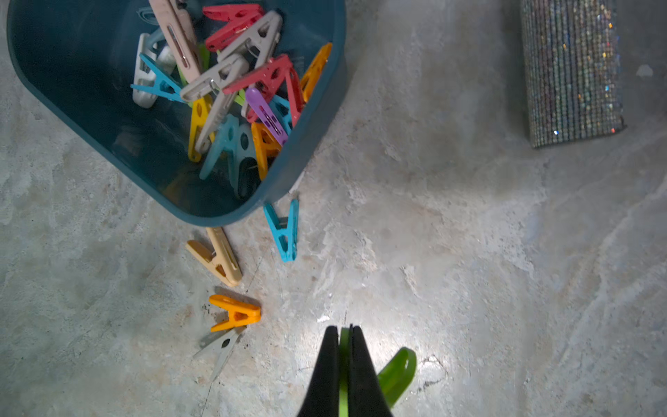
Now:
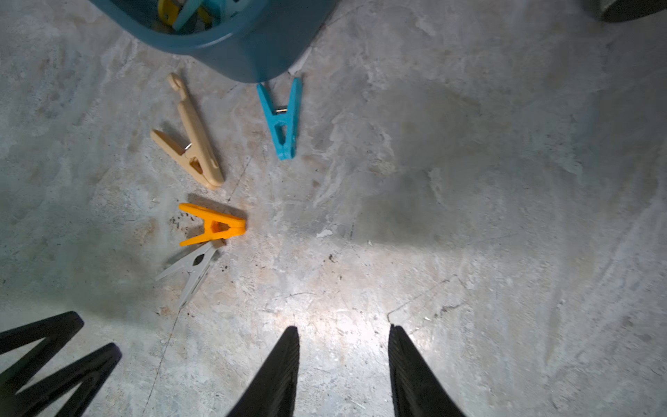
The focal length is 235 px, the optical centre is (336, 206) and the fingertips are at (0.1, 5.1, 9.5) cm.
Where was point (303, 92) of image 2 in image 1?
[299, 207]
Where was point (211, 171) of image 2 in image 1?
[232, 273]
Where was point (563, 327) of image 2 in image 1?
[531, 402]
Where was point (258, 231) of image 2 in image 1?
[271, 317]
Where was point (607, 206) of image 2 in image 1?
[559, 298]
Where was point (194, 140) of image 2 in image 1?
[217, 248]
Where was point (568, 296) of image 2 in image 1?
[532, 375]
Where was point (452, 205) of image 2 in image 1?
[426, 296]
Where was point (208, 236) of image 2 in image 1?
[232, 323]
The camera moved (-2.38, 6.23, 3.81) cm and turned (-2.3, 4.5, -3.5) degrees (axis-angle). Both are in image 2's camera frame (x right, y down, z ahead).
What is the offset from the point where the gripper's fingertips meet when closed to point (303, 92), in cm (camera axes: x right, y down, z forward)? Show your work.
In image 1: (299, 207)
Lens distortion: small, but non-square pixels can throw off triangulation
Depth ≈ 16.0 cm
Right of the camera ≈ -2.3 cm
Down from the camera ≈ -7.2 cm
Offset = (right, down, depth) - fingertips = (-2.3, -7.2, 16.0) - (0.1, 5.1, 9.5) = (-2.4, -12.3, 6.5) cm
Between the fingers? no
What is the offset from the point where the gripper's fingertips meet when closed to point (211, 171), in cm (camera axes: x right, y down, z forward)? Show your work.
In image 1: (232, 273)
Lens distortion: small, but non-square pixels can throw off triangulation
Depth ≈ 16.0 cm
Right of the camera ≈ -8.6 cm
Down from the camera ≈ -2.2 cm
Offset = (right, down, depth) - fingertips = (-8.6, -2.2, 16.0) - (0.1, 5.1, 9.5) = (-8.7, -7.3, 6.5) cm
Between the fingers? no
